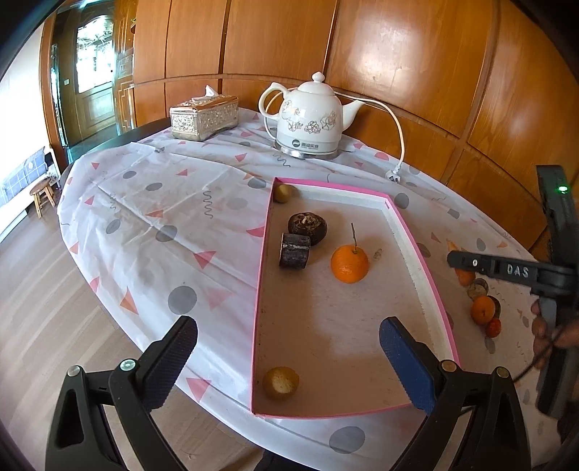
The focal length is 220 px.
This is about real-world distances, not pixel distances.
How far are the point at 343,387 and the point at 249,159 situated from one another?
1.372ft

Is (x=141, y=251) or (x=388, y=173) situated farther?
(x=388, y=173)

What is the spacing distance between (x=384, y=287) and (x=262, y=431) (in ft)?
0.64

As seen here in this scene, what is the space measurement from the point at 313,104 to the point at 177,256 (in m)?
0.38

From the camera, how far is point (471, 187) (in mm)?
416

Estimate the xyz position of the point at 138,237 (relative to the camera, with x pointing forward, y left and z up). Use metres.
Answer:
(0.243, 0.194, 0.020)

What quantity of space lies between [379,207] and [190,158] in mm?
380

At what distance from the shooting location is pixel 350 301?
21.9 centimetres

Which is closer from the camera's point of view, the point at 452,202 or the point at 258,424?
the point at 258,424

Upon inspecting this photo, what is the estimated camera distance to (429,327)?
200 mm

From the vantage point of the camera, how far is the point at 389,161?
0.48m

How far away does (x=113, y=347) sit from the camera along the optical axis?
21.48 inches

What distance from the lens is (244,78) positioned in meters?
0.55

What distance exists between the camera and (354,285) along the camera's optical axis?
0.23m

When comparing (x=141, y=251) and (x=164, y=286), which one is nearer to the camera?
(x=164, y=286)

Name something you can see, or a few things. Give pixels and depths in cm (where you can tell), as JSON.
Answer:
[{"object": "dark round fruit", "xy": [308, 224], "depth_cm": 25.7}, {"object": "tissue box", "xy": [205, 116], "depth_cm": 45.1}, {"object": "red fruit", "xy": [493, 328]}, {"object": "tray", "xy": [387, 296], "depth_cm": 22.9}, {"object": "white kettle", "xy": [308, 119], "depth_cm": 39.5}]

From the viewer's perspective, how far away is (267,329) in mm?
188

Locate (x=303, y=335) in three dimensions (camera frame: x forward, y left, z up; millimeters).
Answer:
(189, -13, -73)
